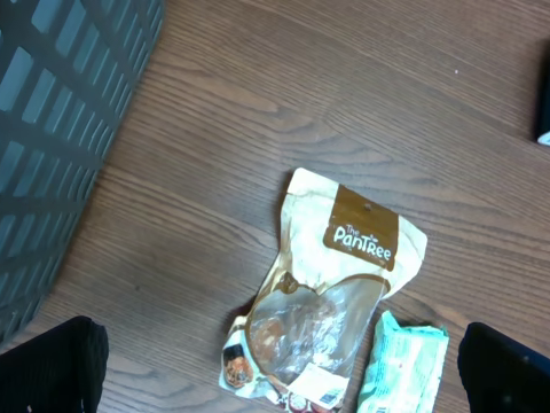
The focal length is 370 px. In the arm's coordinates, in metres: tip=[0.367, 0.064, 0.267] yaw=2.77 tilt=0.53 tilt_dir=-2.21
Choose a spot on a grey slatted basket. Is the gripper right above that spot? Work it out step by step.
Grey slatted basket: pixel (28, 70)
Where the gripper would land: (237, 256)
Offset right in the image ≈ -0.101 m
Offset up in the image ≈ 0.098 m
Image right, in the arm's axes = (cos(yaw), sin(yaw)) = (cos(2.77), sin(2.77)) = (-0.932, 0.363)
Image up, in the arm's axes = (-sin(yaw), cos(yaw)) = (-0.363, -0.932)
Move = offset right × image right + offset up × image up = -0.101 × (-0.932, 0.363) + 0.098 × (-0.363, -0.932) = (0.059, -0.128) m
Goal = tip + move = (0.367, 0.064) + (0.059, -0.128) = (0.426, -0.064) m
Distance to move = √(0.059² + (-0.128)²) = 0.141 m
Lined up (within 0.02 m)? 0.141 ≥ 0.02, so no
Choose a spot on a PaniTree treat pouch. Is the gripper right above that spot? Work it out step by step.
PaniTree treat pouch: pixel (351, 254)
Where the gripper would land: (237, 256)
Offset right in the image ≈ 0.099 m
Offset up in the image ≈ 0.005 m
Image right, in the arm's axes = (cos(yaw), sin(yaw)) = (cos(2.77), sin(2.77)) = (-0.932, 0.363)
Image up, in the arm's axes = (-sin(yaw), cos(yaw)) = (-0.363, -0.932)
Move = offset right × image right + offset up × image up = 0.099 × (-0.932, 0.363) + 0.005 × (-0.363, -0.932) = (-0.094, 0.031) m
Goal = tip + move = (0.367, 0.064) + (-0.094, 0.031) = (0.273, 0.095) m
Distance to move = √((-0.094)² + 0.031²) = 0.099 m
Lined up (within 0.02 m)? 0.099 ≥ 0.02, so no
